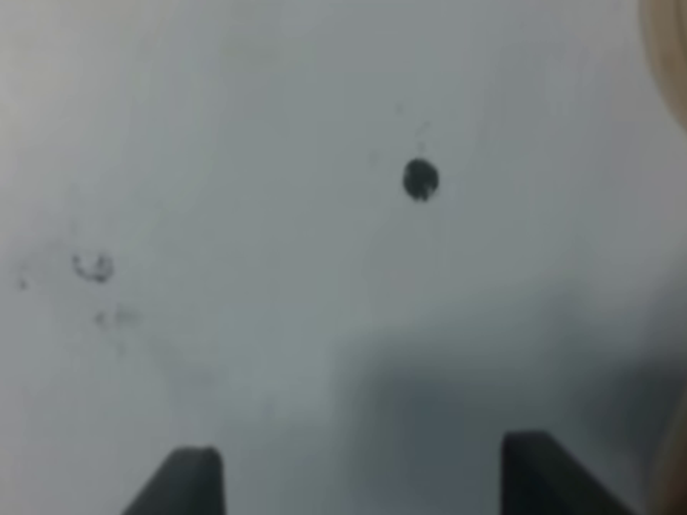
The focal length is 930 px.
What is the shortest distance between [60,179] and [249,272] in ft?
0.11

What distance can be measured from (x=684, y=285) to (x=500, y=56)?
0.05 meters

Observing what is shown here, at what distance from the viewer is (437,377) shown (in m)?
0.16

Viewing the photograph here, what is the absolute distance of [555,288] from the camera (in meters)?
0.15

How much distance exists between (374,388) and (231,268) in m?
0.03

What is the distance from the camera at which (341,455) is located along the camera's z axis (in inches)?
6.36

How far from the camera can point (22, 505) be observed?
6.48 inches

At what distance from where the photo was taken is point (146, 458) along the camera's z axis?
16.2cm

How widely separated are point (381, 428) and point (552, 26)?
0.07 m

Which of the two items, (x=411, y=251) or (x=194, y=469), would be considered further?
(x=411, y=251)

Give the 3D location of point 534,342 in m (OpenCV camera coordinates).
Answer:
(0.032, 0.014, 0.157)

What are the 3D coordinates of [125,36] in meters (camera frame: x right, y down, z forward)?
(-0.035, -0.035, 0.149)

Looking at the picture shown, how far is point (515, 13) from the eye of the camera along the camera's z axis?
0.482 feet

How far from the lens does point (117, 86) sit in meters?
0.15

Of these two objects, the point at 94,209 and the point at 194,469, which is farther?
the point at 94,209

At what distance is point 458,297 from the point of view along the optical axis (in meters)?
0.16

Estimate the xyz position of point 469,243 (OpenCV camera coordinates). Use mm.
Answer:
(21, -2, 154)

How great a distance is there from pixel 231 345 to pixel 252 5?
0.06m

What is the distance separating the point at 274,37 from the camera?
14.8 cm
